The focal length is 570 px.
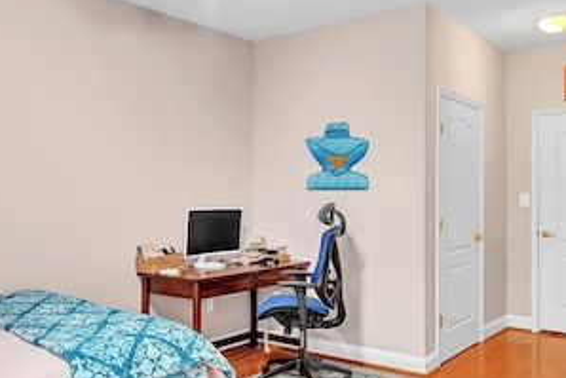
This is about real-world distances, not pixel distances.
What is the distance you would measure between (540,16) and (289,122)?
6.55ft

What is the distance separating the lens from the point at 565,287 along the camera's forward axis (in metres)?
4.85

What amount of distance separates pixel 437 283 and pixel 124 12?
288 cm

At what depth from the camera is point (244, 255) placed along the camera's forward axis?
14.4ft

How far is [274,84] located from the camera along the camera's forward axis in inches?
186

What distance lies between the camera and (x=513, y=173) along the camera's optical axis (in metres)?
5.13

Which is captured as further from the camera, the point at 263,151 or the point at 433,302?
the point at 263,151

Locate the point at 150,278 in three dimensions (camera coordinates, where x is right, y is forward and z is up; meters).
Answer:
(-0.89, 3.83, -0.61)

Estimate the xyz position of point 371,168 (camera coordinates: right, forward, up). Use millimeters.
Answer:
(649, 4143, 150)

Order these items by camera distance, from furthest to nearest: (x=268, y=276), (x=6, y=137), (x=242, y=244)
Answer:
(x=242, y=244), (x=268, y=276), (x=6, y=137)

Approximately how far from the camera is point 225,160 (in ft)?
15.0

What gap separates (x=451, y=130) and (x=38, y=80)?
2.88 meters

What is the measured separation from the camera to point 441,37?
4094 mm

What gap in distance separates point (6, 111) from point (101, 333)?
5.62 ft

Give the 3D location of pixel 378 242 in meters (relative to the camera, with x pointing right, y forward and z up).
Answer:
(0.70, 4.11, -0.39)

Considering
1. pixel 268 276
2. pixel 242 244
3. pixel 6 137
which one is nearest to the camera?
pixel 6 137

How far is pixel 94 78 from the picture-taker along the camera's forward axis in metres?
3.70

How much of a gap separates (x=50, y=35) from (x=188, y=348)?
2253mm

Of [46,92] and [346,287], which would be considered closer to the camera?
[46,92]

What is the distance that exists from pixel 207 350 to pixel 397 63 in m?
2.57

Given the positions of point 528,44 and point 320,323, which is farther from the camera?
point 528,44

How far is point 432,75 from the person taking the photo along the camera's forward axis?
397 centimetres

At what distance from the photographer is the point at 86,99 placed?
12.0ft
